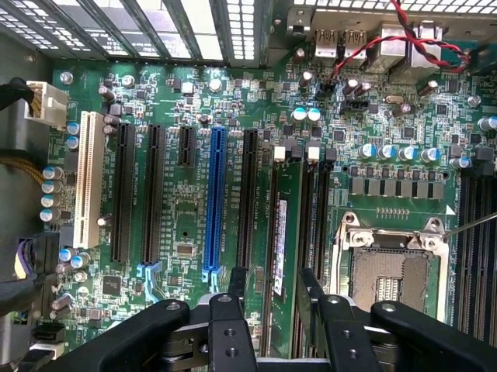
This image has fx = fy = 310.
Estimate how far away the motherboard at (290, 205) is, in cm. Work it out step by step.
Real span ≈ 26.7 cm
Endpoints: (48, 198), (458, 211)
Span in pixels = sqrt((458 - 48)^2 + (211 - 198)^2) = 410 px
Depth = focal length * real span / span in pixels = 310 * 26.7 / 410 = 20.2 cm
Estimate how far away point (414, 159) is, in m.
0.20
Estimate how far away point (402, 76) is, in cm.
18.8
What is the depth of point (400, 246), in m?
0.20
